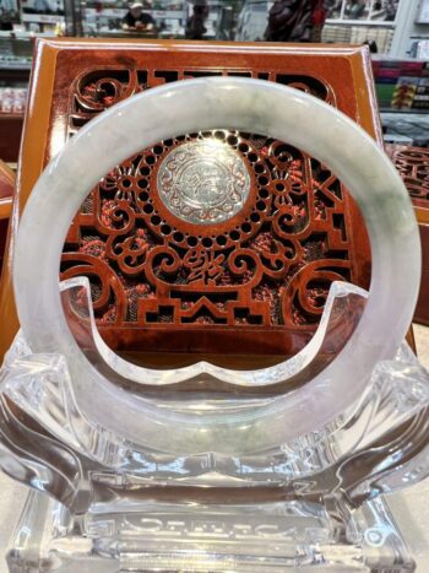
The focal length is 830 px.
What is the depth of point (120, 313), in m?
0.199
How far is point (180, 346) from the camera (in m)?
0.201
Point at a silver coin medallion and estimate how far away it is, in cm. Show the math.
Position in the image: (204, 182)
Edge pixels: (157, 178), (249, 185)
Apparent size = √((249 - 157)² + (185 - 178)²) = 92 px
Physical size ≈ 2.3 cm
Distance = focal length · physical size / apparent size = 830 · 2.3 / 92 = 20.7 cm
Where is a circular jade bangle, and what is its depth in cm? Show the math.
Position in the image: (194, 118)
Edge pixels: (14, 280), (418, 239)
Apparent size = √((418 - 14)² + (280 - 239)²) = 406 px
Physical size ≈ 7.6 cm
Distance = focal length · physical size / apparent size = 830 · 7.6 / 406 = 15.5 cm
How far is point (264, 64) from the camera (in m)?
0.213
